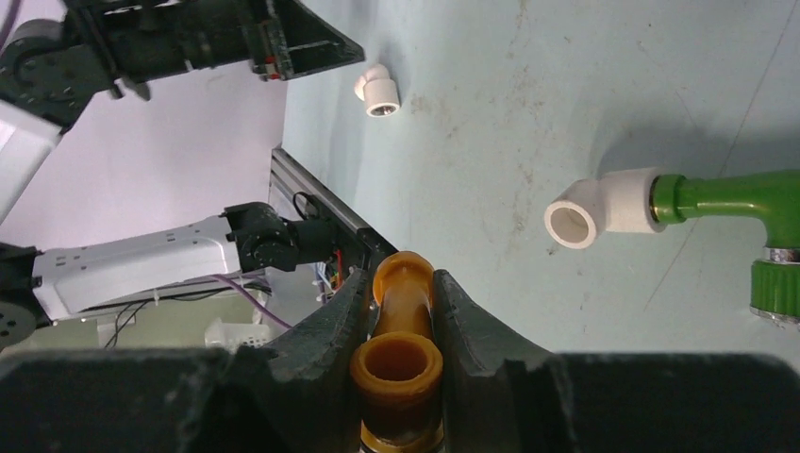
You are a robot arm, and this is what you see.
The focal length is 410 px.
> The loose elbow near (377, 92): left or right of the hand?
left
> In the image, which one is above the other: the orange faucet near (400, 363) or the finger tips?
the finger tips
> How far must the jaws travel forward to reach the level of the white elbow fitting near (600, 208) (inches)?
2.9 in
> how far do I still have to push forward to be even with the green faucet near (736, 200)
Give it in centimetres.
5.0 cm
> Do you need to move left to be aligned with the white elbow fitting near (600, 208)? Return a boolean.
false
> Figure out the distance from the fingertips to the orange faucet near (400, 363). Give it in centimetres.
5.1 cm
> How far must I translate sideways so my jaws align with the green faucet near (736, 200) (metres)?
0.159 m to the right
